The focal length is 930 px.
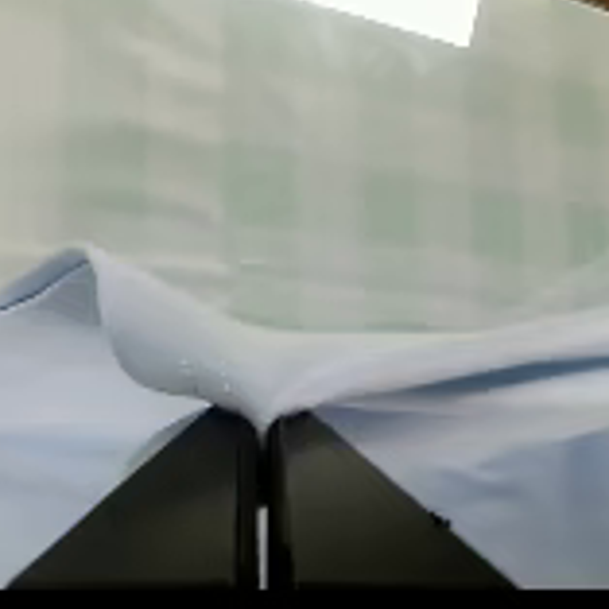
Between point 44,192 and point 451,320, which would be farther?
point 451,320

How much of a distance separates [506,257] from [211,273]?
0.184m

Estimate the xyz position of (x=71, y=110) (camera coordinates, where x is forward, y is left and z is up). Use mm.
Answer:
(388, 98, 82)

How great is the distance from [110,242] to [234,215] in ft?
0.205

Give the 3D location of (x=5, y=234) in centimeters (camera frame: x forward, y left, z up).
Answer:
(36.4, 11.8, 2.8)

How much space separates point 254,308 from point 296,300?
0.024 meters

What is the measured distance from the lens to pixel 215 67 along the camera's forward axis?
17.00 inches

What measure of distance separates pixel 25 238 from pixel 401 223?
0.641ft

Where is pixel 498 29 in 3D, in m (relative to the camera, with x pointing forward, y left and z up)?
(0.540, -0.112, 0.160)

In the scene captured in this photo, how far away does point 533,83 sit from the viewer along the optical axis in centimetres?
54.9

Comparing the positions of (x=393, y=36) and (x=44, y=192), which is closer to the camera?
(x=44, y=192)

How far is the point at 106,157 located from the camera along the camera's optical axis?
394mm

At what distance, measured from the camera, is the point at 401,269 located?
18.59 inches

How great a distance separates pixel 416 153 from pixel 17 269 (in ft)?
0.734

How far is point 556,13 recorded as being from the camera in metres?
0.571

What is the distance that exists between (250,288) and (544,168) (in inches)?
8.52

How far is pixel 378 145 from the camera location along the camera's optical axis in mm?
478

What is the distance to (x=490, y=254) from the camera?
508 millimetres

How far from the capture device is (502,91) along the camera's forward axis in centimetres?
53.4

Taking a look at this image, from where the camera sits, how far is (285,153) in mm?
445
